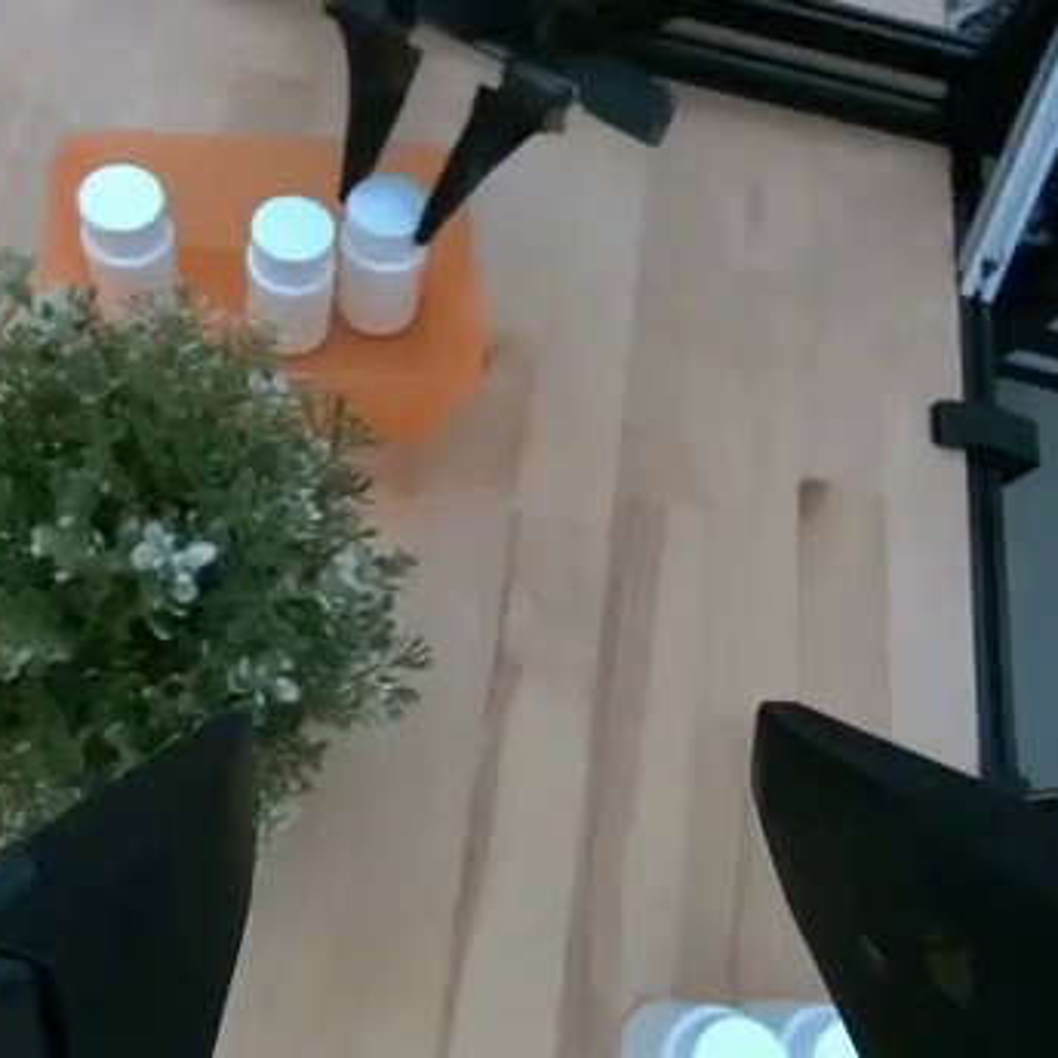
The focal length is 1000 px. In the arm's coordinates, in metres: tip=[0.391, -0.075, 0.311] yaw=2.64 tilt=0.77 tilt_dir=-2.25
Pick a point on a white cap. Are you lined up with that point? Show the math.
White cap: pixel (124, 201)
Where the gripper would land if lowered vertically: (302, 922)
Offset right in the picture: about -0.094 m
Offset up in the picture: about 0.283 m
Picture right, in the arm's axes = (cos(yaw), sin(yaw)) = (cos(2.64), sin(2.64)) = (-0.877, 0.481)
Picture up, in the arm's axes = (-sin(yaw), cos(yaw)) = (-0.481, -0.877)
Move = offset right * picture right + offset up * picture up = -0.094 * (-0.877, 0.481) + 0.283 * (-0.481, -0.877) = (-0.054, -0.293) m
New position = tip + move = (0.391, -0.075) + (-0.054, -0.293) = (0.337, -0.368) m
Length of the move = sqrt((-0.054)^2 + (-0.293)^2) = 0.298 m
Lined up (within 0.02 m)? 0.298 >= 0.02, so no
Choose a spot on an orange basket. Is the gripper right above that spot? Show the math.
Orange basket: pixel (404, 379)
Where the gripper would land if lowered vertically: (302, 922)
Offset right in the picture: about 0.032 m
Offset up in the picture: about 0.225 m
Picture right, in the arm's axes = (cos(yaw), sin(yaw)) = (cos(2.64), sin(2.64)) = (-0.877, 0.481)
Picture up, in the arm's axes = (-sin(yaw), cos(yaw)) = (-0.481, -0.877)
Move = offset right * picture right + offset up * picture up = 0.032 * (-0.877, 0.481) + 0.225 * (-0.481, -0.877) = (-0.136, -0.182) m
New position = tip + move = (0.391, -0.075) + (-0.136, -0.182) = (0.255, -0.257) m
Length of the move = sqrt((-0.136)^2 + (-0.182)^2) = 0.227 m
Lined up (within 0.02 m)? 0.227 >= 0.02, so no
